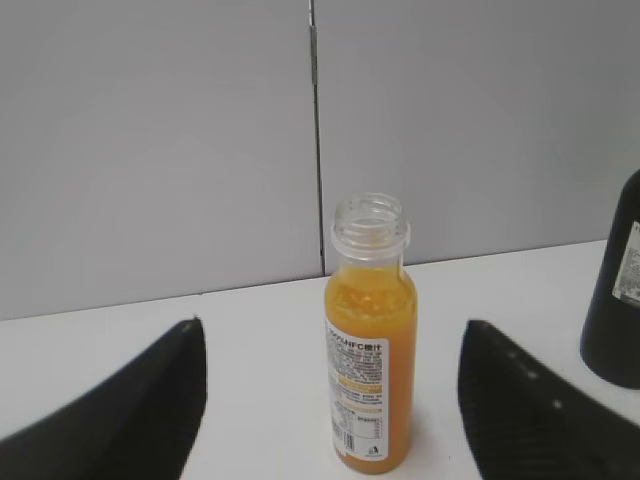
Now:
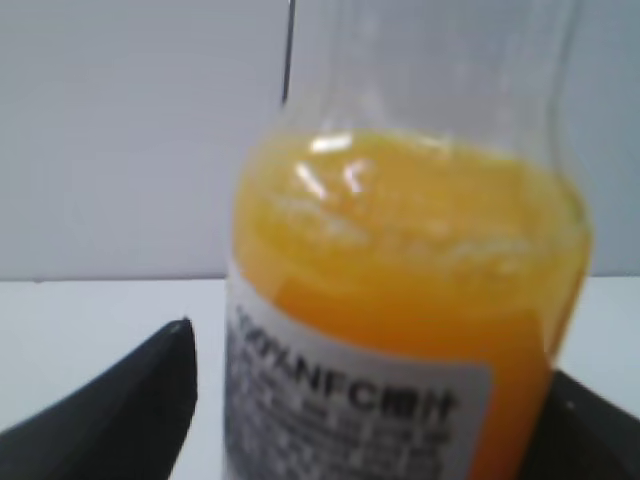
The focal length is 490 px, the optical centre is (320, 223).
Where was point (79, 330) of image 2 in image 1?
[234, 320]
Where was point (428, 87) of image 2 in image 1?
[403, 161]
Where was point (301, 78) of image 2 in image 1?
[329, 170]
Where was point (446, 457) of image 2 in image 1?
[382, 357]
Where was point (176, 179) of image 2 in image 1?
[267, 231]
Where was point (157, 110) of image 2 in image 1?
[254, 199]
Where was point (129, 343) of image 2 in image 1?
[261, 324]
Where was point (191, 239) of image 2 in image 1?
[278, 261]
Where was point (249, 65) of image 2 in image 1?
[300, 169]
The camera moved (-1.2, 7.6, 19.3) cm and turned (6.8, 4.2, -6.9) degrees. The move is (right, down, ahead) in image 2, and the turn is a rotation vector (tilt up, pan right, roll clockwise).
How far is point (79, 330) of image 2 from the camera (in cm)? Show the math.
Same point in image 1: (234, 320)
Lens distortion: small
Without the rotation = (234, 320) rotated by (-6.8, -4.2, 6.9) degrees = (178, 370)
Shift in x = 178 − 79 = 99 px
Pixels from centre = 178 − 320 = -142 px
Depth = (focal length × move right − pixels from centre × move ahead) ÷ shift = (490 × (-1.2) − (-142) × 19.3) ÷ 99 = (-588 − (-2740.6)) ÷ 99 = 2152.6 ÷ 99 = 21.7 cm
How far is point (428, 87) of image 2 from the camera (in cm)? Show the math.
Same point in image 1: (403, 161)
Lens distortion: small
Without the rotation = (403, 161) rotated by (-6.8, -4.2, 6.9) degrees = (369, 228)
Shift in y = 228 − 87 = 141 px
Pixels from centre = 228 − 223 = 5 px
Depth = (focal length × move down − pixels from centre × move ahead) ÷ shift = (490 × 7.6 − 5 × 19.3) ÷ 141 = (3724 − 96.5) ÷ 141 = 3627.5 ÷ 141 = 25.7 cm
